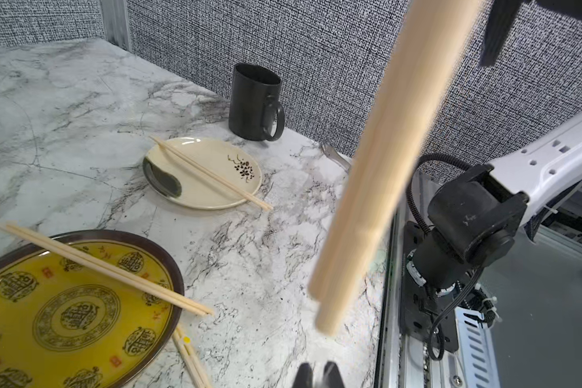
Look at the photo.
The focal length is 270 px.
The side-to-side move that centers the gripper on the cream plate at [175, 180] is 17.6 cm to the left.
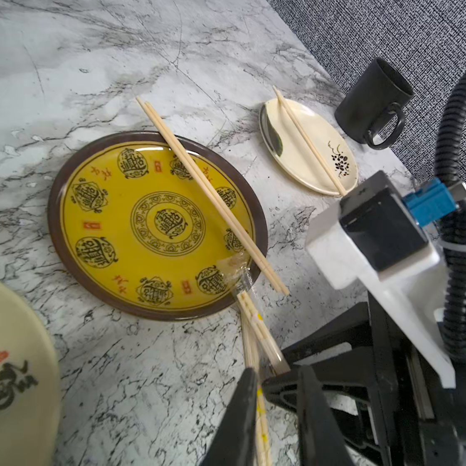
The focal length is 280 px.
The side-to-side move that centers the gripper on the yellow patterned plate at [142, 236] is 9.0 cm to the left.
